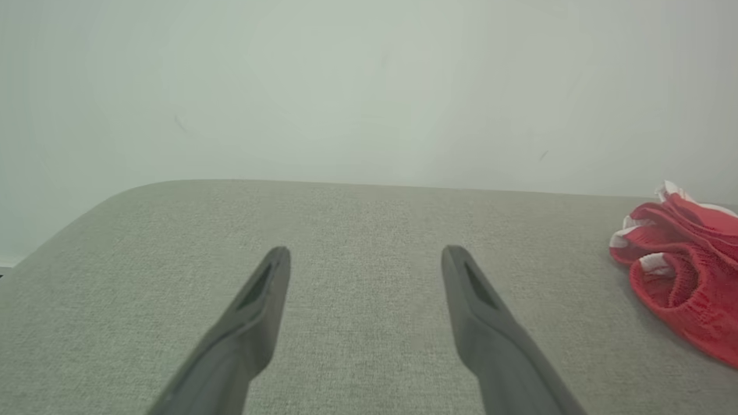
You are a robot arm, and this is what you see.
Depth of the spot at pixel (x=1, y=233) minus depth of the spot at pixel (x=114, y=73)?
105 mm.

Taking depth into account, what's the distance between the spot at pixel (x=496, y=322) and the spot at pixel (x=487, y=137)?
574 mm.

Which object, the spot at pixel (x=496, y=322) or the spot at pixel (x=138, y=133), has more distance to the camera?
The spot at pixel (x=138, y=133).

